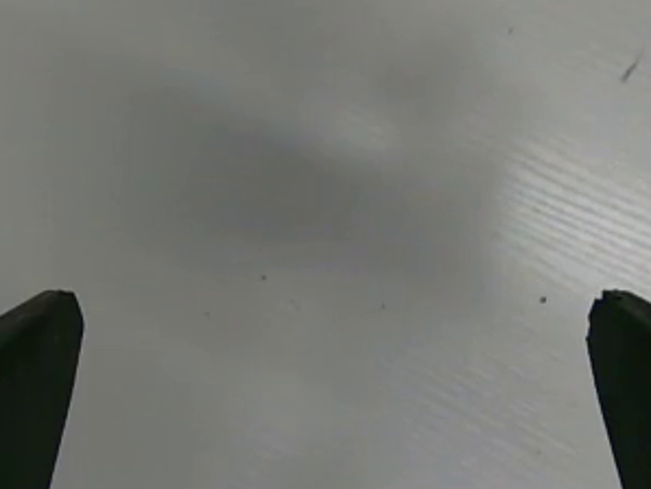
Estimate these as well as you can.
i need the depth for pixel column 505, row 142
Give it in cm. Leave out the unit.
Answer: 31.9
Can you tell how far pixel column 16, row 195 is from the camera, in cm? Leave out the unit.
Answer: 34.2
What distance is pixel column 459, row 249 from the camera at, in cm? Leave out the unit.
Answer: 32.7
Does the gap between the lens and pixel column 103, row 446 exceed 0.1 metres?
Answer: yep
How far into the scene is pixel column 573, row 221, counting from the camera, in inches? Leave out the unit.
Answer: 12.6
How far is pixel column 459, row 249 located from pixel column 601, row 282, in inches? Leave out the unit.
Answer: 2.2
